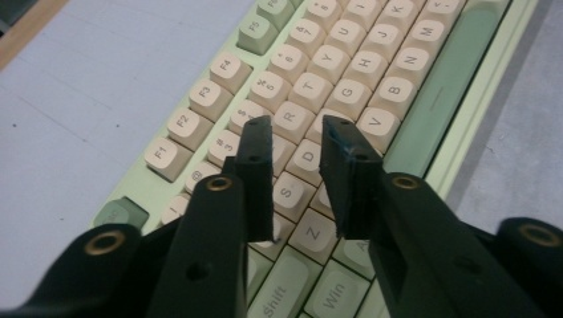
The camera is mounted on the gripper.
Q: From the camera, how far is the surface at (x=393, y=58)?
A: Approx. 5.7 in
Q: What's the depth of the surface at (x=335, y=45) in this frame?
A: Approx. 6.0 in
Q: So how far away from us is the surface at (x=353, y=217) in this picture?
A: Approx. 3.3 in
